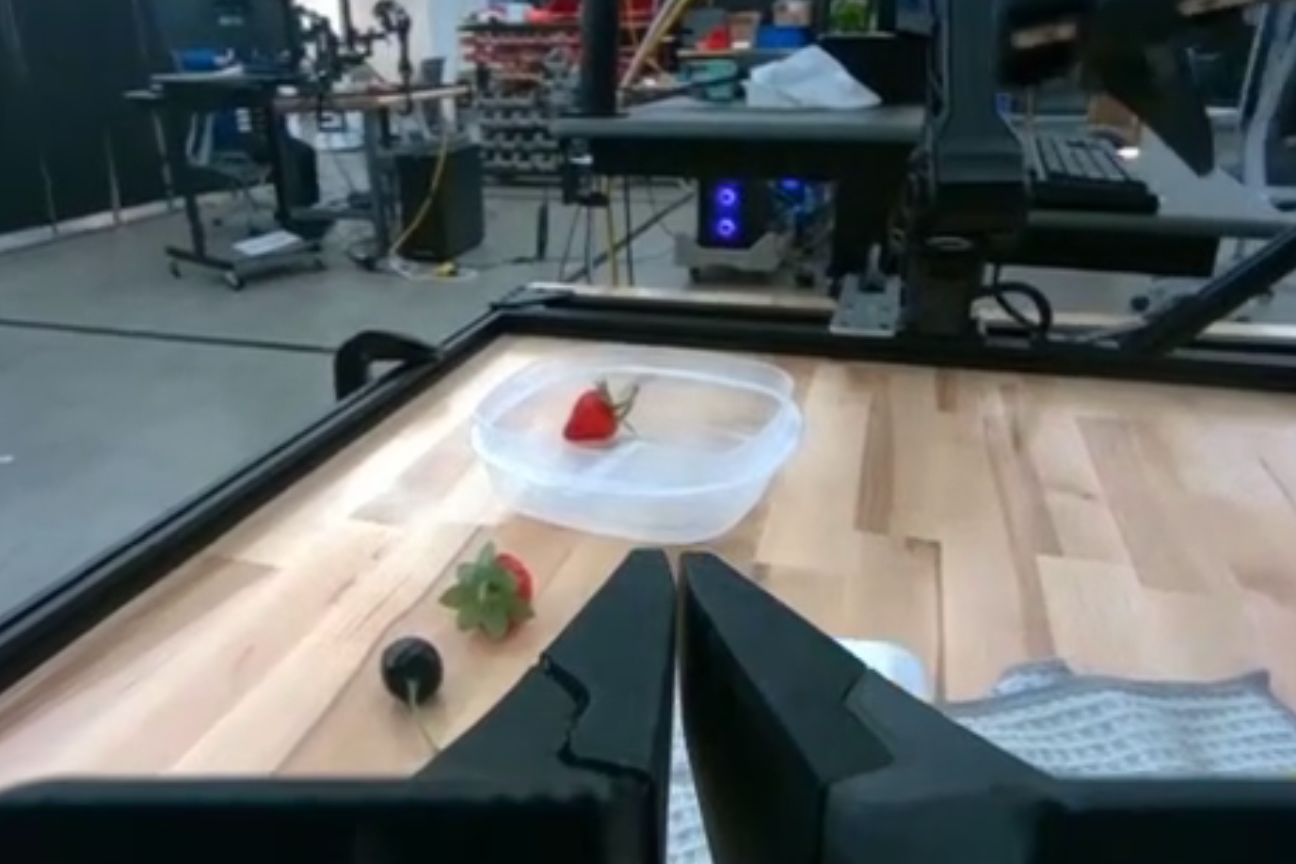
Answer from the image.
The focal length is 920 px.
Input: Please check if the strawberry at pixel (489,594)'s width goes beyond 0.6 inches. Answer yes or no.
Output: yes
